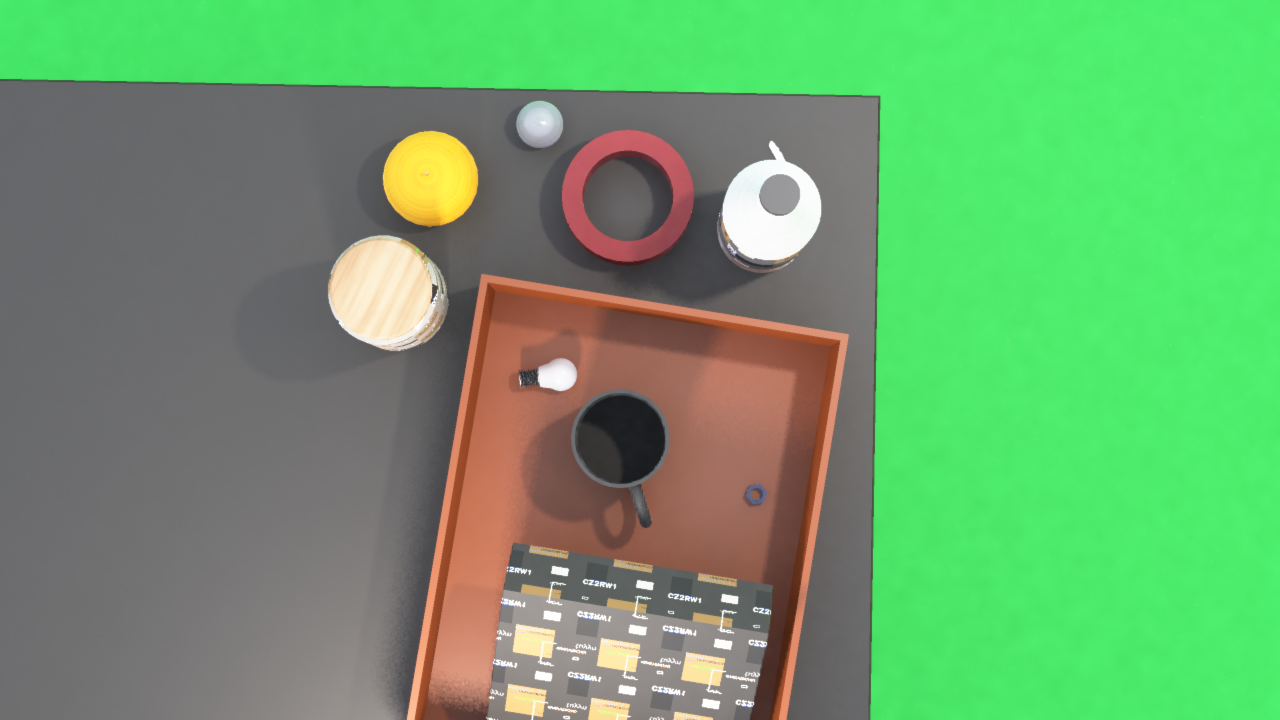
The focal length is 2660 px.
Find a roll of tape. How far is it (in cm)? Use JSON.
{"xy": [615, 150], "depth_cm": 222.3}
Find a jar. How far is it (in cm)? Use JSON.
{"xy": [388, 293], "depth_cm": 211.3}
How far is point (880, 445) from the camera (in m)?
2.899
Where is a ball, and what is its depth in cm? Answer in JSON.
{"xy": [539, 124], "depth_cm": 223.3}
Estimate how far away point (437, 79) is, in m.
2.913
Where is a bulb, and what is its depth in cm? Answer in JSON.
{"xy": [550, 375], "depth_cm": 223.7}
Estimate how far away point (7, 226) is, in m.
2.269
